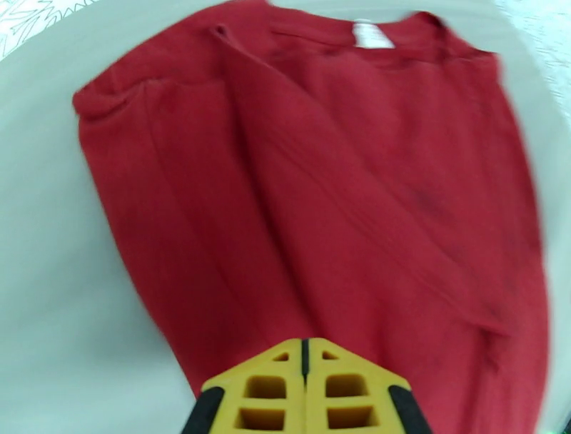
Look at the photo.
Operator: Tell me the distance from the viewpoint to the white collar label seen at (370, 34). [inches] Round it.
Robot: around 7 inches
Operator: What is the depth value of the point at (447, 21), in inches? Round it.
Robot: around 9 inches
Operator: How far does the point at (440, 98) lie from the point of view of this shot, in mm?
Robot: around 186 millimeters
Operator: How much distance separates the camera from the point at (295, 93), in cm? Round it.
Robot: around 14 centimeters
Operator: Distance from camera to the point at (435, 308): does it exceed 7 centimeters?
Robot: yep
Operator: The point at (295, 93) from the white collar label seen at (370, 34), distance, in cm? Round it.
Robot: around 9 centimeters
